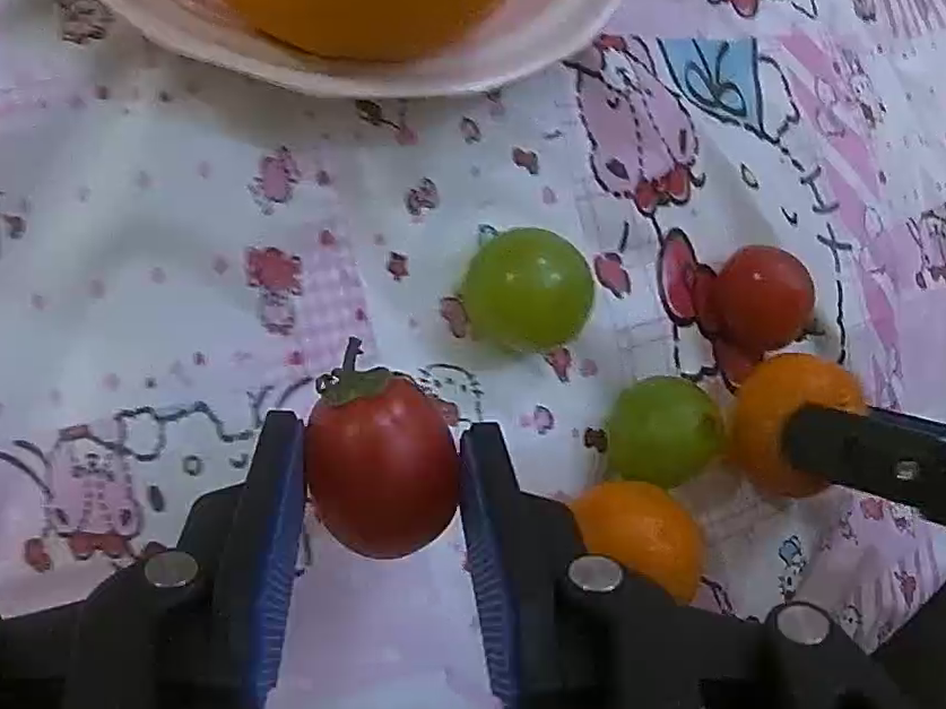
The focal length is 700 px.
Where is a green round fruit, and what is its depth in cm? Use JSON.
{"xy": [529, 286], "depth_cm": 16.7}
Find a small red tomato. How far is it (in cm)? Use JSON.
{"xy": [378, 439], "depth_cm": 11.4}
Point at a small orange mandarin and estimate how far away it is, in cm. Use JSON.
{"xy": [786, 383], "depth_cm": 17.0}
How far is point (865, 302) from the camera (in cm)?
21.9
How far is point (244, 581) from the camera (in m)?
0.08
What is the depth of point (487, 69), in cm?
17.1
